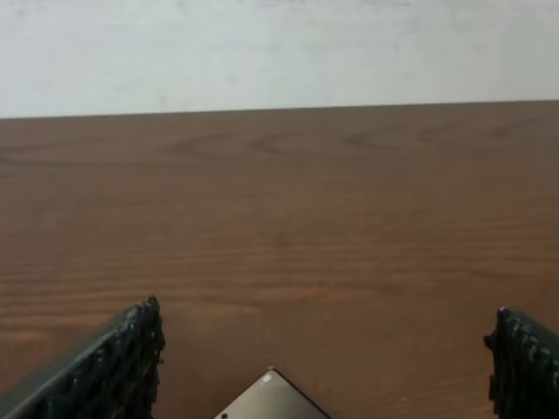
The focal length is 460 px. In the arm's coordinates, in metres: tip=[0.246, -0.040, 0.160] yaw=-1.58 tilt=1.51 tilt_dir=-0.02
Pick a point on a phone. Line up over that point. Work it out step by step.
Phone: pixel (275, 397)
Where the gripper would land: below the image
Error right in the image: about -0.024 m
Error up in the image: about 0.094 m
Image right, in the arm's axes = (cos(yaw), sin(yaw)) = (cos(-1.58), sin(-1.58)) = (-0.009, -1.000)
Image up, in the arm's axes = (-sin(yaw), cos(yaw)) = (1.000, -0.009)
Move = error right * image right + error up * image up = -0.024 * (-0.009, -1.000) + 0.094 * (1.000, -0.009) = (0.094, 0.023) m
Target = tip + move = (0.246, -0.040) + (0.094, 0.023) = (0.340, -0.017) m
Length of the move = sqrt(0.094^2 + 0.023^2) = 0.097 m
Lined up before the move (within 0.02 m)? 0.097 >= 0.02, so no
